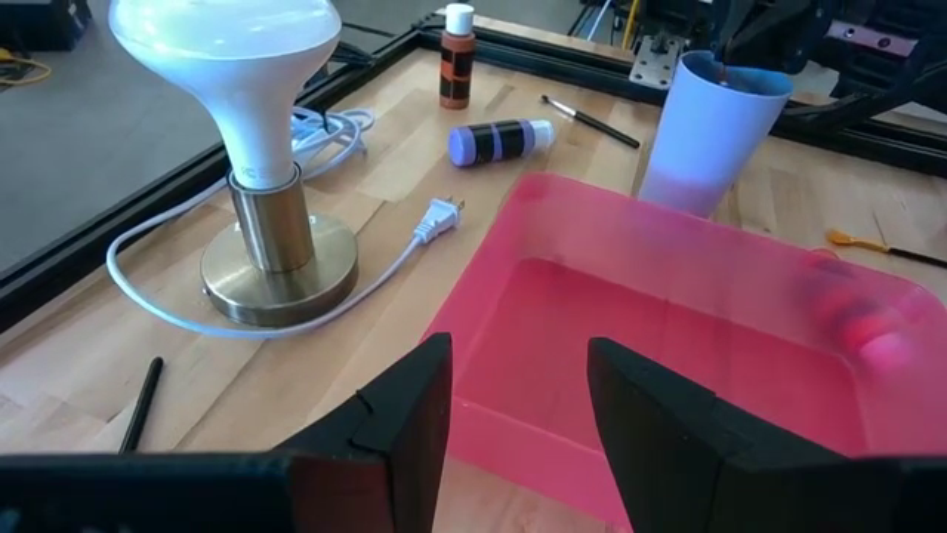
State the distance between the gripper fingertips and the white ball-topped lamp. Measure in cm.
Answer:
16.9 cm.
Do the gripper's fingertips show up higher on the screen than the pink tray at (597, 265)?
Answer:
No.
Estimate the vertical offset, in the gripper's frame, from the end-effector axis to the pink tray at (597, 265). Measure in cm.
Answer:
Down 5.9 cm.
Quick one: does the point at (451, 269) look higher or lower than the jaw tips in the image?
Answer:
Higher.
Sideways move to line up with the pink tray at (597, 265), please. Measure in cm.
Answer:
Right 7.5 cm.
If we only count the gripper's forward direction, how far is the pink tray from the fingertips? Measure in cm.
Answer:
23.2 cm.
